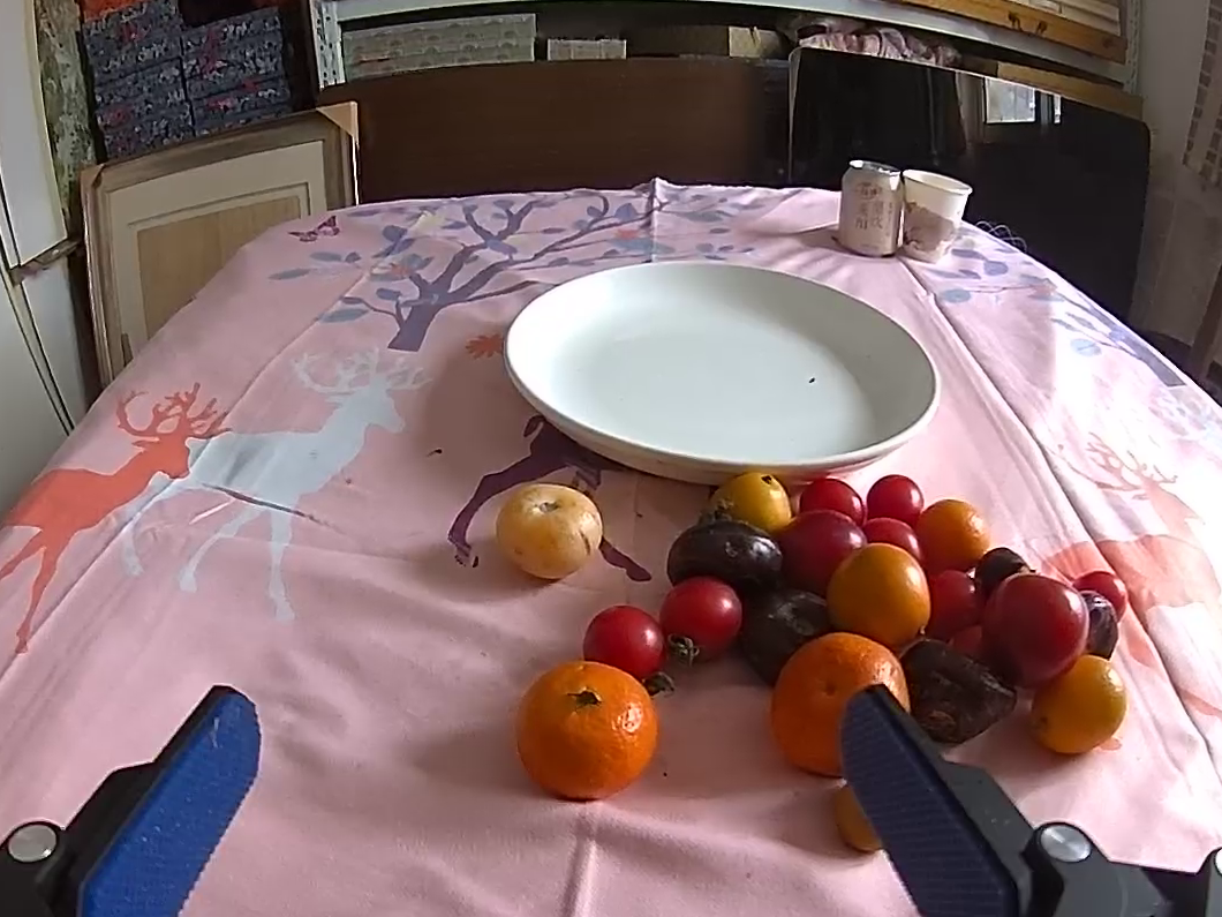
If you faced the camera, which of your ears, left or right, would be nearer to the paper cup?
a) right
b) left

b

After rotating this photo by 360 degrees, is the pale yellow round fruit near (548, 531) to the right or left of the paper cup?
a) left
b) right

a

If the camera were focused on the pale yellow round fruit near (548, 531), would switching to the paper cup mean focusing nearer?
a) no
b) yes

a

